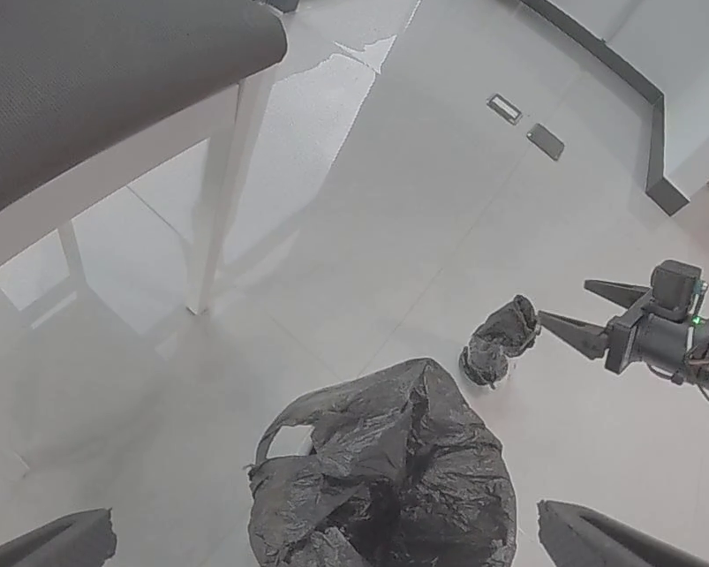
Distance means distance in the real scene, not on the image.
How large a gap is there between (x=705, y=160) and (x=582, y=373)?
1068 millimetres

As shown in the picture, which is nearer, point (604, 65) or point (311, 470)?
point (311, 470)

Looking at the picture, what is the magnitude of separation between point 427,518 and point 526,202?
918 mm

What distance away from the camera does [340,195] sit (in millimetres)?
894

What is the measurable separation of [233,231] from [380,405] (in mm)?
471

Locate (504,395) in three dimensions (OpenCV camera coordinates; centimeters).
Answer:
(26.9, 19.7, 79.0)

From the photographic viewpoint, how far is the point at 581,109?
1.72 metres

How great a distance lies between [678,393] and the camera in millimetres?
1005

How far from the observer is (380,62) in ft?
4.15

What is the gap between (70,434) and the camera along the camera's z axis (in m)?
0.49

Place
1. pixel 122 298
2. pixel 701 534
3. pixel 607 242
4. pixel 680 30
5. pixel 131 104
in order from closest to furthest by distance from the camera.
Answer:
pixel 131 104 → pixel 122 298 → pixel 701 534 → pixel 607 242 → pixel 680 30

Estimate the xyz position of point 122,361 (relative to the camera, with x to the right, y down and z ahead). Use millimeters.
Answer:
(-312, 106, 566)

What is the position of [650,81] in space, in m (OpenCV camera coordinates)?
(1.713, -1.147, 2.269)

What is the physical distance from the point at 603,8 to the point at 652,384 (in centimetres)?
223.6

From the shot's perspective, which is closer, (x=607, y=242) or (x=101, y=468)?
(x=101, y=468)

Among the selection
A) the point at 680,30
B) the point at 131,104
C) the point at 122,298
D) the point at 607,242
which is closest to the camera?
the point at 131,104

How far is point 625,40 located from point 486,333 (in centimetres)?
248.3

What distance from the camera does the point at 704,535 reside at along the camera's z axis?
0.81 metres

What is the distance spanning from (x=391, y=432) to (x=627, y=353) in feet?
0.73

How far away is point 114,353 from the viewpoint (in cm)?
56.8

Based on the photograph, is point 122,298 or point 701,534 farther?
point 701,534

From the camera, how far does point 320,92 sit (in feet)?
3.49

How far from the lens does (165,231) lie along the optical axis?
2.294ft
